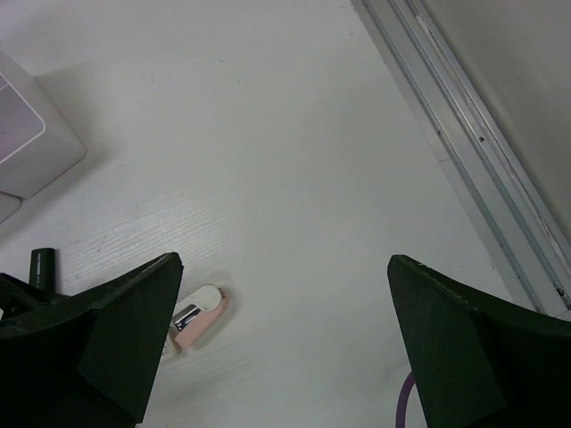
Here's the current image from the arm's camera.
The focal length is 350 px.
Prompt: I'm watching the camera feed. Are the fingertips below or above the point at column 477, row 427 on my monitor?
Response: Above

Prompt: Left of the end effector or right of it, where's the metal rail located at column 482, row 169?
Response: Right

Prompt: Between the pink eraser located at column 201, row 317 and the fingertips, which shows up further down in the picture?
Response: The pink eraser located at column 201, row 317

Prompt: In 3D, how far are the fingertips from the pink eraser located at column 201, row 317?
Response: 0.227 m

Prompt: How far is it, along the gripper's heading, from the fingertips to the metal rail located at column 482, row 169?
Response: 0.220 m

